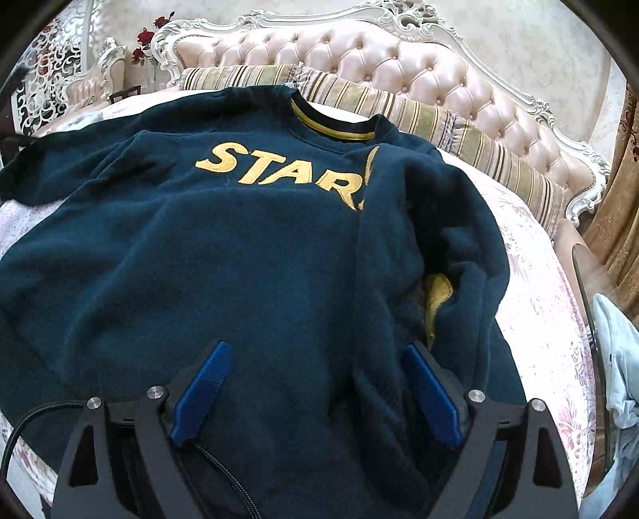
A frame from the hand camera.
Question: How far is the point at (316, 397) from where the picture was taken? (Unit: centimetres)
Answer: About 10.5 cm.

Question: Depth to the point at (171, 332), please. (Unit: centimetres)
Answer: About 10.9 cm.

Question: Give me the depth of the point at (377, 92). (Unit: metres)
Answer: About 0.607 m.

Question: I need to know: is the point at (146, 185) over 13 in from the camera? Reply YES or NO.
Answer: NO.

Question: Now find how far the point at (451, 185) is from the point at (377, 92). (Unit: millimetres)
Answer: About 717 mm.

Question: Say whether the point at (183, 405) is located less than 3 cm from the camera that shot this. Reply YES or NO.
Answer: NO.

